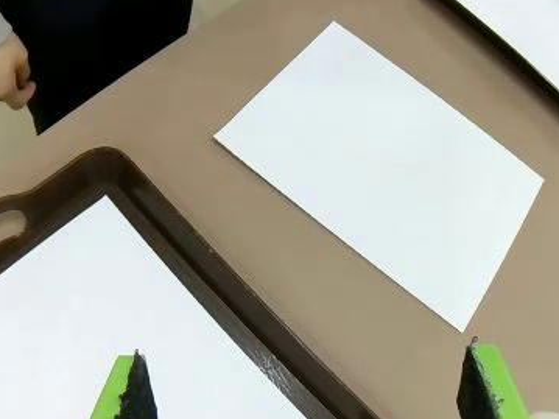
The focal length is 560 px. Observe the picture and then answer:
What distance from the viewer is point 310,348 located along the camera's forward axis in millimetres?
442

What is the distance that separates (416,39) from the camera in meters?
0.62

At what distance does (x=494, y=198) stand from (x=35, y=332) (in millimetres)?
459

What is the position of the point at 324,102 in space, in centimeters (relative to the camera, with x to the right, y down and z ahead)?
(4.6, -10.9, 56.6)

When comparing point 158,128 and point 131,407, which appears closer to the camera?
point 131,407

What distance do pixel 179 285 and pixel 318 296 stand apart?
0.394 ft

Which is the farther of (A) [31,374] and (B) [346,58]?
(B) [346,58]

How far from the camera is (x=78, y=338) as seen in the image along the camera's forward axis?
431mm

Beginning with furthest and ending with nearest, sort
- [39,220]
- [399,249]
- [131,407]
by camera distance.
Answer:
[399,249]
[39,220]
[131,407]

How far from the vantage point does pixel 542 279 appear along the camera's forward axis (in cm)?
53.4

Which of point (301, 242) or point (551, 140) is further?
point (551, 140)

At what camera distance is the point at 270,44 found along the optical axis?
583 millimetres

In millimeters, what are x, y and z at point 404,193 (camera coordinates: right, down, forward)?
(122, -15, 541)

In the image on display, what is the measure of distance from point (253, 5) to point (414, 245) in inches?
12.46

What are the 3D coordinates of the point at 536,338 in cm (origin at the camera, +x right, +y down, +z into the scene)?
(25.3, 12.9, 50.7)

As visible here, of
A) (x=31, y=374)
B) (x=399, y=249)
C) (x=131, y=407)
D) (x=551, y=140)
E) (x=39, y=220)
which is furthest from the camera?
(x=551, y=140)

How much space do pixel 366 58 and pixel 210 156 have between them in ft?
0.70

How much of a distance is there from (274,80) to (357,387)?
310 millimetres

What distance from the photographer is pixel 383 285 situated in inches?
19.73

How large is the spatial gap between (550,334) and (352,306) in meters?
0.21

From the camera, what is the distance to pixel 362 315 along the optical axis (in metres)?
0.49

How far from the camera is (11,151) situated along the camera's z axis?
1439 millimetres

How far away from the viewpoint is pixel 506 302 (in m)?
0.52
